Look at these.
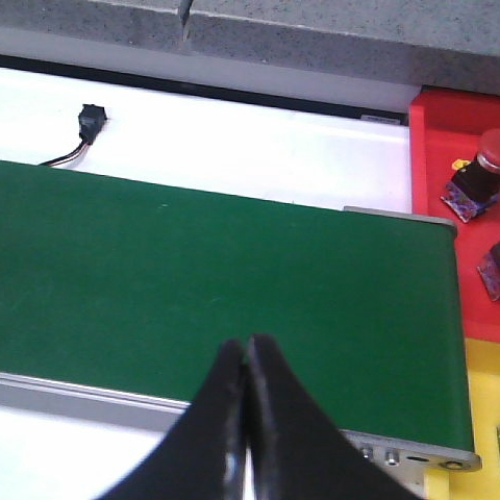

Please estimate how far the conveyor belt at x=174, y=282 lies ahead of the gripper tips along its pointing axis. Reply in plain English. Looking down the gripper's axis, the fingertips are behind the conveyor belt at x=174, y=282 by 19.0 centimeters.
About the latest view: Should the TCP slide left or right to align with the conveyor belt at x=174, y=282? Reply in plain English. With respect to the fingers, the conveyor belt at x=174, y=282 is located on the left.
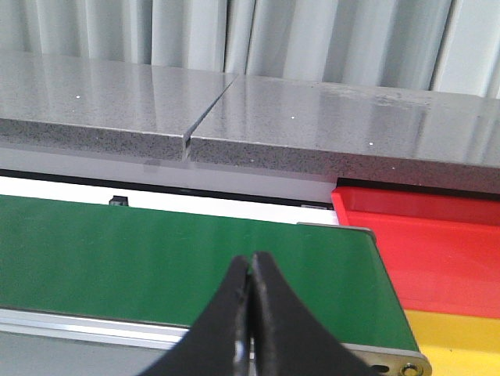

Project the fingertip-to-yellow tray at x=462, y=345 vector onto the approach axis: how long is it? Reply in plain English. The approach-axis offset between the TCP and the yellow tray at x=462, y=345 is 17.2 centimeters.
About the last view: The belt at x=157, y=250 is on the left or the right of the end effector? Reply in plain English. Relative to my fingers, the belt at x=157, y=250 is on my left.
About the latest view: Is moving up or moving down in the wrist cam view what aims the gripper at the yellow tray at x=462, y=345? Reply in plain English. To be aimed dead at the yellow tray at x=462, y=345, I should move in my camera view down.
